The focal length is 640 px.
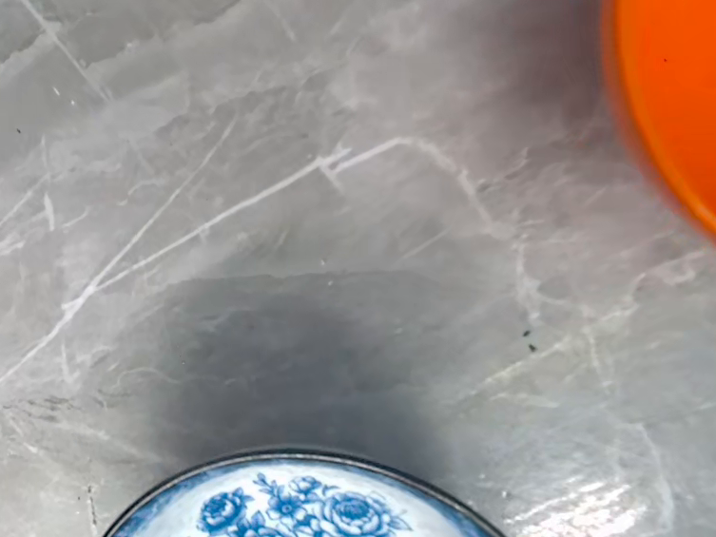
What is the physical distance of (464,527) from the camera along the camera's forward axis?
0.16 metres

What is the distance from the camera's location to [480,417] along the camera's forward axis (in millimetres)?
205

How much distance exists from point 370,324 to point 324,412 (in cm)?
2.8

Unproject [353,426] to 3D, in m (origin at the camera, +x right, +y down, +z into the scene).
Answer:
(-0.003, 0.045, 0.204)

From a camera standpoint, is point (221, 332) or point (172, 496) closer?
point (172, 496)

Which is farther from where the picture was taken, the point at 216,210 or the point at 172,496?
the point at 216,210

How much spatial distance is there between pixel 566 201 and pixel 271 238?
0.08 metres

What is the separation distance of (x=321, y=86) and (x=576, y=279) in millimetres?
84

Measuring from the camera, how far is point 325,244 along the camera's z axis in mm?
198

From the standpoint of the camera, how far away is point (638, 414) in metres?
0.21

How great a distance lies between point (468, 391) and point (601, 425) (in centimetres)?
3.3

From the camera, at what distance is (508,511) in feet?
0.68

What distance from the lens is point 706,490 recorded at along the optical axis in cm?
20.9

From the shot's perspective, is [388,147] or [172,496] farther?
[388,147]

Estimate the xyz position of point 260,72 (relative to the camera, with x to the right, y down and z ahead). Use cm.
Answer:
(-2.9, -5.4, 19.4)

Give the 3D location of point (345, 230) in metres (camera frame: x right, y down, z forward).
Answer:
(-0.005, -0.010, 0.199)

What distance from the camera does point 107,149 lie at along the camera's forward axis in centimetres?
19.2

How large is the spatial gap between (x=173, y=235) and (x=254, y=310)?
33 millimetres

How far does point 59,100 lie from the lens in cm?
18.9

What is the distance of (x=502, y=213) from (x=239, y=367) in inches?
3.26

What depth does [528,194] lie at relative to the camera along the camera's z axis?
7.91 inches
